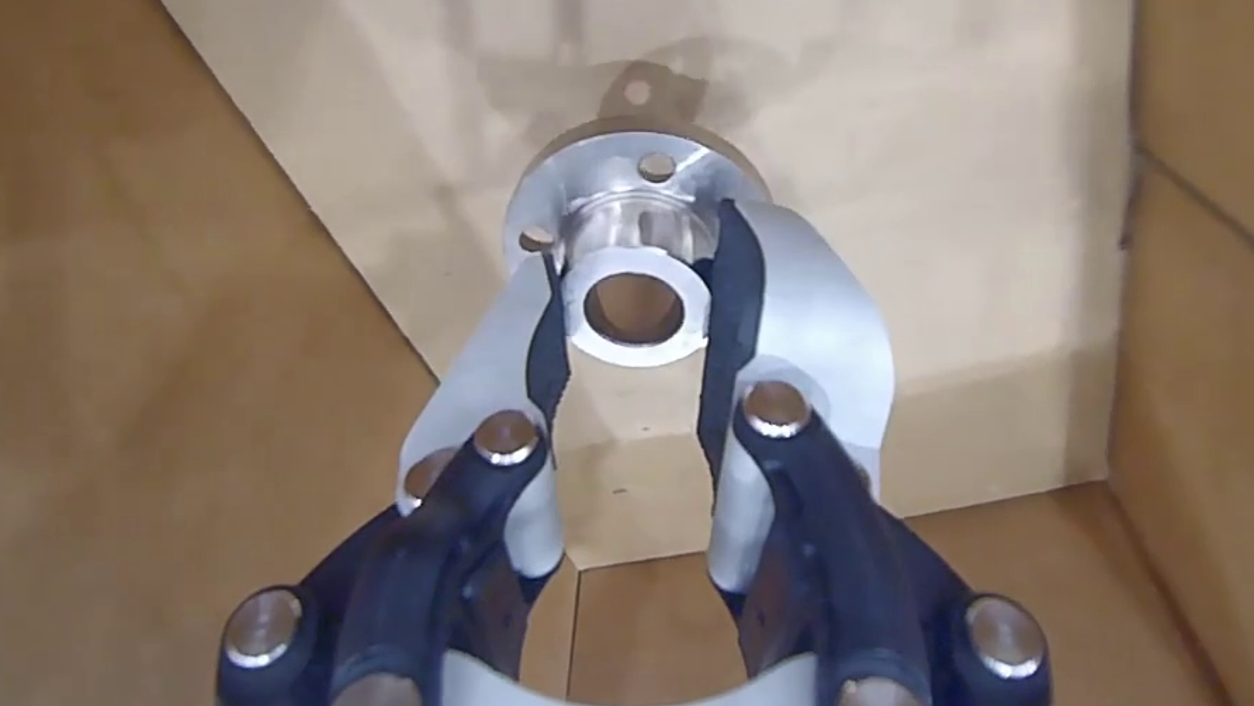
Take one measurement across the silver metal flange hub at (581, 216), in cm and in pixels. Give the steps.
Real size ≈ 3.6 cm
Opposite edges: (516, 188), (694, 265)
Apparent size = √((694 - 516)² + (265 - 188)²) = 194 px
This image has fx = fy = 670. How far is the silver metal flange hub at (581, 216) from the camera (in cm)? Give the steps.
Distance from the camera = focal length · real size / apparent size = 670 · 3.6 / 194 = 12.4 cm
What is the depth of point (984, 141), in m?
0.169
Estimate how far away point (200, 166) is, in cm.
16.0
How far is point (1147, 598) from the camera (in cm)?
21.3
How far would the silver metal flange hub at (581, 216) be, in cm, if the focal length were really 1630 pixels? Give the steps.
Distance from the camera = focal length · real size / apparent size = 1630 · 3.6 / 194 = 30.2 cm
